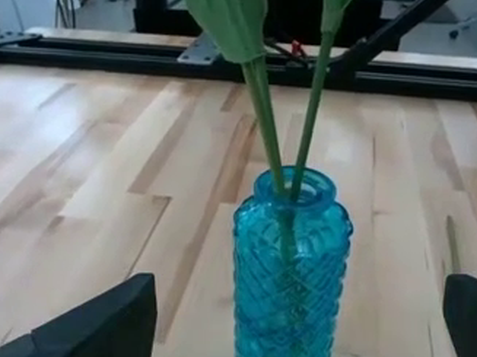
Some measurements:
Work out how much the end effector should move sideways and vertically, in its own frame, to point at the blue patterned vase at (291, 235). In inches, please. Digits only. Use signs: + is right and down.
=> (0.1, 0.9)
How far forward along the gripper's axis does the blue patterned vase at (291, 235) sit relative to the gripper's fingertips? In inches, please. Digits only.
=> 3.4
